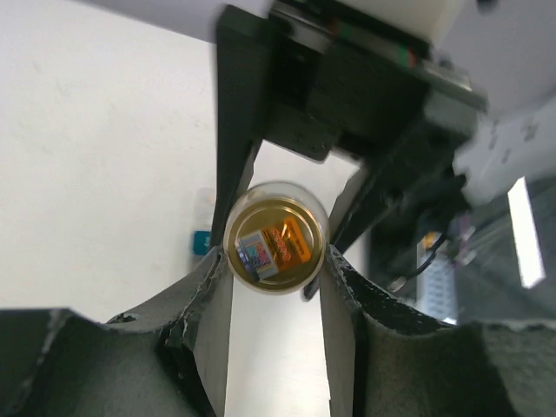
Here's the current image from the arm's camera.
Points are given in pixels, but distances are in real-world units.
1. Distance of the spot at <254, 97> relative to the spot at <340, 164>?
Best guess: 383 millimeters.
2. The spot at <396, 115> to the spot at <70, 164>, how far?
I get 408 millimeters.
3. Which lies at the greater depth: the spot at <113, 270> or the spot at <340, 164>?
The spot at <340, 164> sits farther back.
